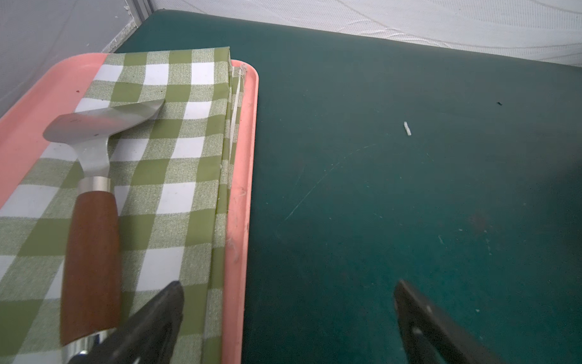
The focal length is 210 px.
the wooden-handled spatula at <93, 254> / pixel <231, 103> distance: 14.9 cm.
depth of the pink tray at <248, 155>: 18.3 cm.
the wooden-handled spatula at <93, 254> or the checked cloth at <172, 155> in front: The wooden-handled spatula.
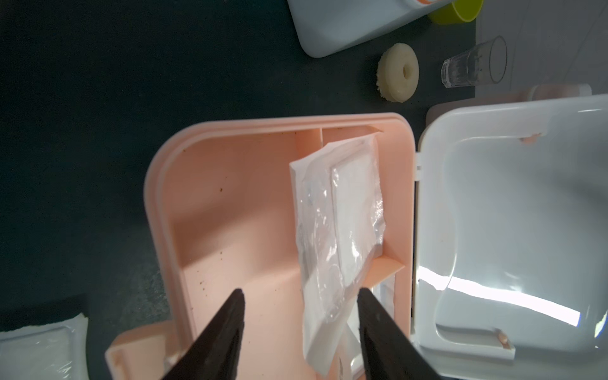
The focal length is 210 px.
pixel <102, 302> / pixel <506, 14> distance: 72.2 cm.
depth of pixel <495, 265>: 18.4 cm.
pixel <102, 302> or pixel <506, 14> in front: Pixel <102, 302>.
